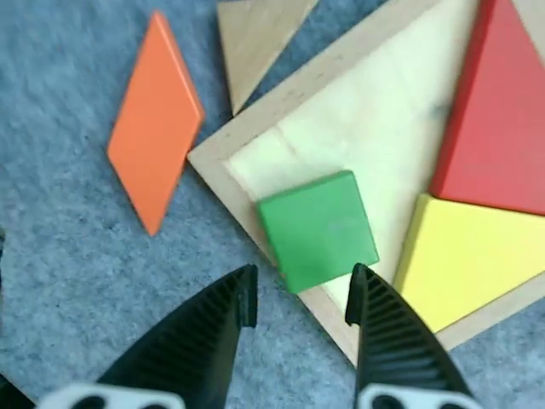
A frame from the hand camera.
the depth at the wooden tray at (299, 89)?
12.3 centimetres
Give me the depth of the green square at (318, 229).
13.1 centimetres
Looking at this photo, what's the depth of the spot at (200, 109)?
12.8 centimetres
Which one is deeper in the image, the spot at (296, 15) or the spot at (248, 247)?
The spot at (248, 247)
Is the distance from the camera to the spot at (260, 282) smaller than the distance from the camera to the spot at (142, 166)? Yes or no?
No
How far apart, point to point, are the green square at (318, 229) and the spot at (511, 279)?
7.4 centimetres
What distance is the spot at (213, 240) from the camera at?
14.8 centimetres
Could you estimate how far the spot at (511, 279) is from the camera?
14.1 centimetres
